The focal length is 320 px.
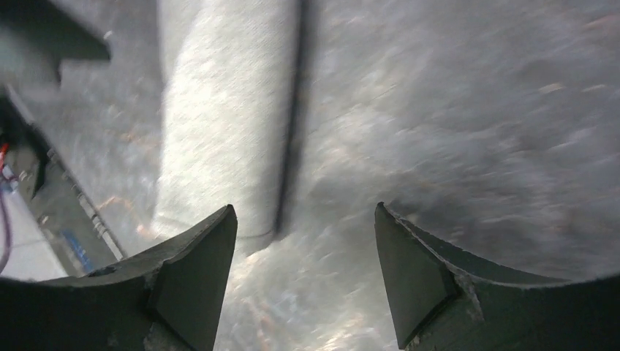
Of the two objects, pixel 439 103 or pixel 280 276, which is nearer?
pixel 439 103

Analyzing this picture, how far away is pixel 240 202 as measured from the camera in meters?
0.176

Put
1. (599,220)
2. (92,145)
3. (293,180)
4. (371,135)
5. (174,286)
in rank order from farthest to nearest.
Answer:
(92,145), (293,180), (371,135), (599,220), (174,286)

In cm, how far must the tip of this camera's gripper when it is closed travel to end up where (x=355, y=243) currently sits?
3.7

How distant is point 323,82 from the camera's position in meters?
0.161

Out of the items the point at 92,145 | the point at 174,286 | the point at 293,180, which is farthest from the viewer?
the point at 92,145

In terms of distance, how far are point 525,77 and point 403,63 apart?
47mm

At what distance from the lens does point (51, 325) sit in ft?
0.150

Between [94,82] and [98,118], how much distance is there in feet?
0.101

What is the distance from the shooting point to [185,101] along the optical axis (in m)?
0.174

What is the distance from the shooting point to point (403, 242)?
0.103m

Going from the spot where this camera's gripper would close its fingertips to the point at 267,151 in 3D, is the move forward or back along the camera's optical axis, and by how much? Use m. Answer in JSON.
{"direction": "forward", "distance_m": 0.019}

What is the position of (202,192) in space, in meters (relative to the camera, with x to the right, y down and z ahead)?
(-0.062, 0.009, 0.184)

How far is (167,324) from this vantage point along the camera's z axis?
7.5cm

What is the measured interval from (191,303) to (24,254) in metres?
0.503

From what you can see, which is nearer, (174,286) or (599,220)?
(174,286)

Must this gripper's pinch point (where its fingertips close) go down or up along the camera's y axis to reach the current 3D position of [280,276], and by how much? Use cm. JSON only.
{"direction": "down", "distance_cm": 4.6}

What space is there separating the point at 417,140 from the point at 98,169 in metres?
0.292

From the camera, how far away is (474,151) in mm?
130

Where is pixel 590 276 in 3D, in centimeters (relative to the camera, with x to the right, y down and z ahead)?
(10.6, 3.7, 11.7)

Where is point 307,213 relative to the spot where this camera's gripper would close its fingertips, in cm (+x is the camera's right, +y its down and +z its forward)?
(0.1, 0.4, 3.0)

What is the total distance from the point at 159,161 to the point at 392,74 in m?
0.187

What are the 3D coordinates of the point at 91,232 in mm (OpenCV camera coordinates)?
(-223, 58, 323)

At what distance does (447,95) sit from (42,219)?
0.445 metres

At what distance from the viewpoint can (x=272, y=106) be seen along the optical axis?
0.160m

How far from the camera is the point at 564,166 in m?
0.116

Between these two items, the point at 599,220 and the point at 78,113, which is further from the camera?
the point at 78,113
